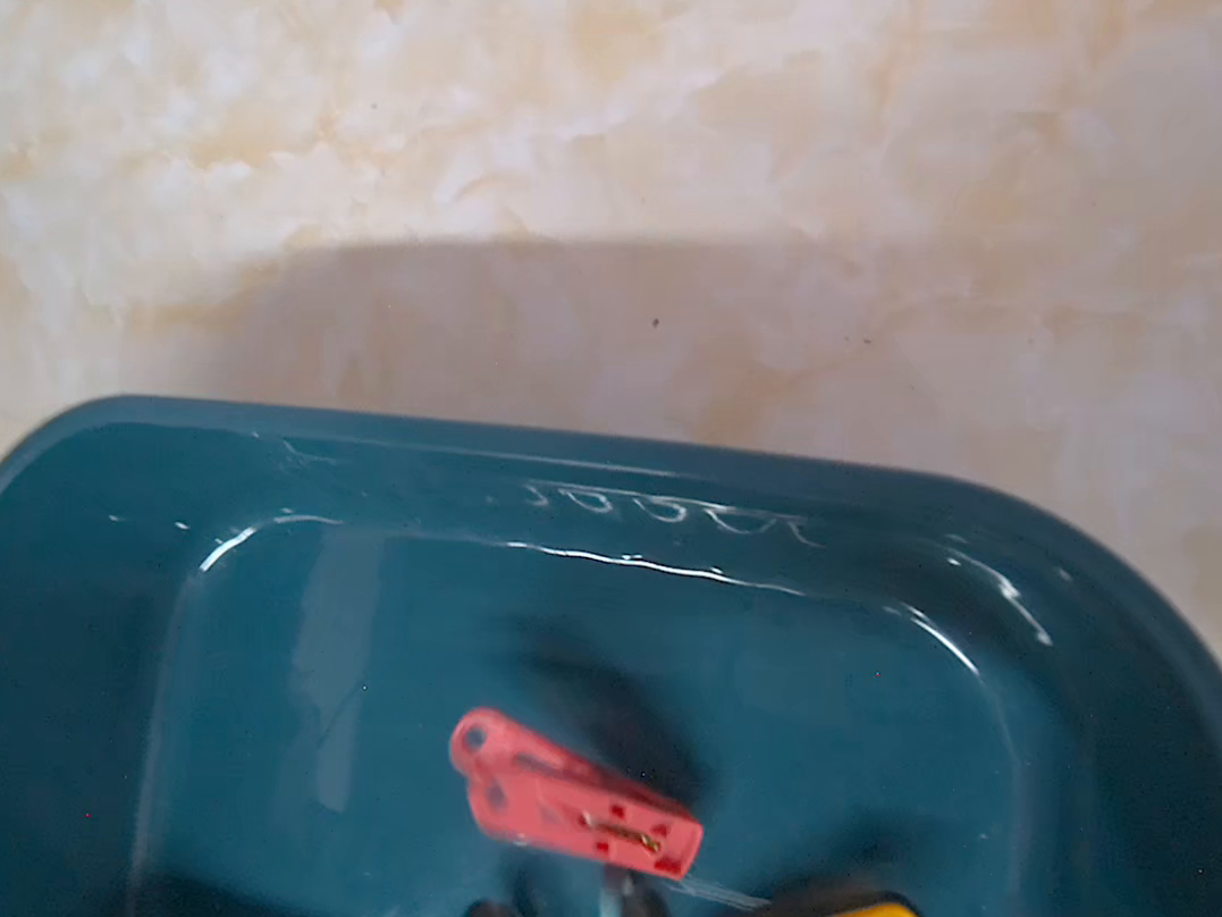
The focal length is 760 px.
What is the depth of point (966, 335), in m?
0.175
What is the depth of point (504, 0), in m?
0.221
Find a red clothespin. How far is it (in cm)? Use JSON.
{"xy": [548, 800], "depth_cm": 16.9}
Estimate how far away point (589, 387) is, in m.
0.198
